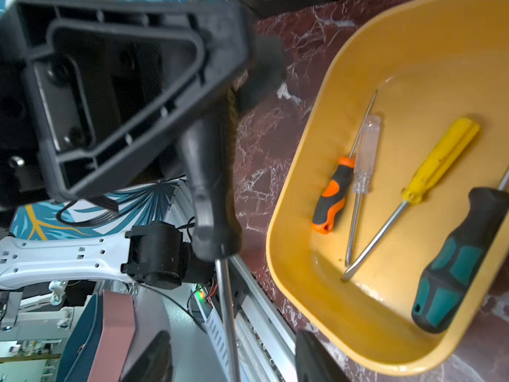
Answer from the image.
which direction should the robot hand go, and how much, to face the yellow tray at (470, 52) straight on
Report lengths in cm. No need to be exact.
19 to the right, 10 up
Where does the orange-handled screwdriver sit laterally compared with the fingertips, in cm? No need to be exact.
10 to the right
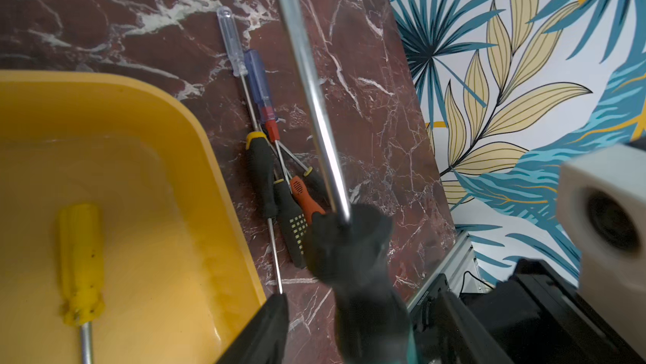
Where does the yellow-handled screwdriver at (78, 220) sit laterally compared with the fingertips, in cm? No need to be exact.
18 to the left
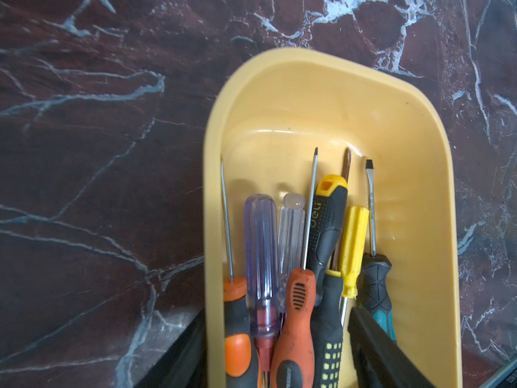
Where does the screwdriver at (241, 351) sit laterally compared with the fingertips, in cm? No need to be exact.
2 to the left
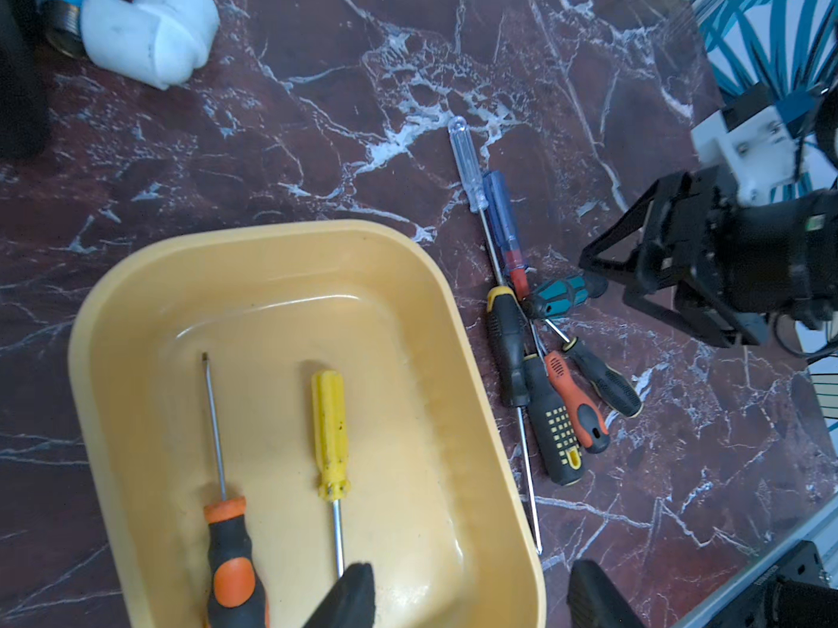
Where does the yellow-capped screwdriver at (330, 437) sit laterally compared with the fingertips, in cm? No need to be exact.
8 to the left
